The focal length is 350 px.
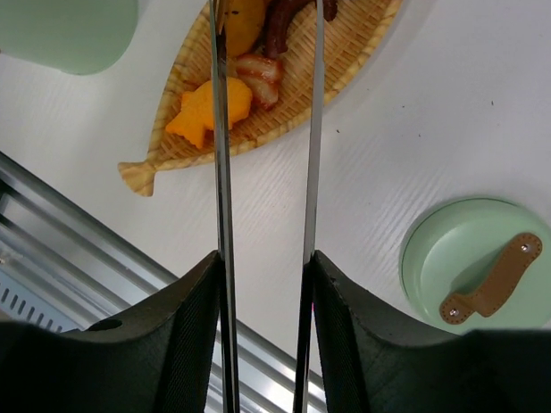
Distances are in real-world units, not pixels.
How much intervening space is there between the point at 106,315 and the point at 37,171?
0.15 metres

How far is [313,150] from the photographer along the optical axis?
0.871ft

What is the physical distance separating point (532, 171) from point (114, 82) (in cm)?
32.7

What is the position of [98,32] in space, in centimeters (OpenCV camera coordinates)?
(-12.7, -12.5, 24.8)

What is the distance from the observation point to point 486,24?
0.23m

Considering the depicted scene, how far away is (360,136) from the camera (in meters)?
0.26

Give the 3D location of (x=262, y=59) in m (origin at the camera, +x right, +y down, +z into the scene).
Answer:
(-0.009, -0.103, 0.245)

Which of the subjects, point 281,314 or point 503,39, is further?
point 281,314

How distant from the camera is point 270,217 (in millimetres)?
284

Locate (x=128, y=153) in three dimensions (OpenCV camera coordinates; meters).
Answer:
(-0.125, -0.045, 0.296)

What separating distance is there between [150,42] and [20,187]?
0.18m

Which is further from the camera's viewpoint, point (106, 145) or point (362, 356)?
point (106, 145)

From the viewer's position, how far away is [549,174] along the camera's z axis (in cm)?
24.4

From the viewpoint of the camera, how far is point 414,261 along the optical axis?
0.25 meters

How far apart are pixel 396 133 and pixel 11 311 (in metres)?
0.39

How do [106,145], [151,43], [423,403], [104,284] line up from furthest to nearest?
[104,284] → [106,145] → [151,43] → [423,403]

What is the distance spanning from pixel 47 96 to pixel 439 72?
319 mm

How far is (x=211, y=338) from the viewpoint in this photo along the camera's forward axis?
0.356 feet

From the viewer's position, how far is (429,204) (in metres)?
0.26

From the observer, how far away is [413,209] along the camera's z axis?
263 mm

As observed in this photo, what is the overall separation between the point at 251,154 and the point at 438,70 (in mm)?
149

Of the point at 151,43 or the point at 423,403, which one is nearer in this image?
the point at 423,403

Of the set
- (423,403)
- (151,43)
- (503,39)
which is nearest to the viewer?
(423,403)
